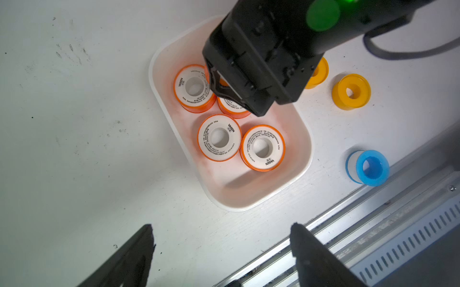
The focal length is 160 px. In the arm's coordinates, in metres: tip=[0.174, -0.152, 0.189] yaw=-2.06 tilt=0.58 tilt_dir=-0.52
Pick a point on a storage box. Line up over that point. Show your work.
Storage box: at (236, 183)
Going straight down, the gripper lands at: (225, 185)
Error right in the image ~ 0.018 m
Error up in the image ~ 0.003 m
Image right, in the arm's axes = (cos(yaw), sin(yaw)) = (cos(-2.06), sin(-2.06)) = (-0.470, -0.883)
Image up, in the arm's axes = (-sin(yaw), cos(yaw)) = (0.883, -0.470)
Move = error right * image right + error up * image up = 0.018 * (-0.470, -0.883) + 0.003 * (0.883, -0.470) = (-0.006, -0.017) m
New position = tip + move = (0.174, -0.152) + (-0.006, -0.017) = (0.168, -0.169) m
Distance to move = sqrt((-0.006)**2 + (-0.017)**2) = 0.018 m
Lined up before moving (within 0.02 m)? 0.018 < 0.02, so yes
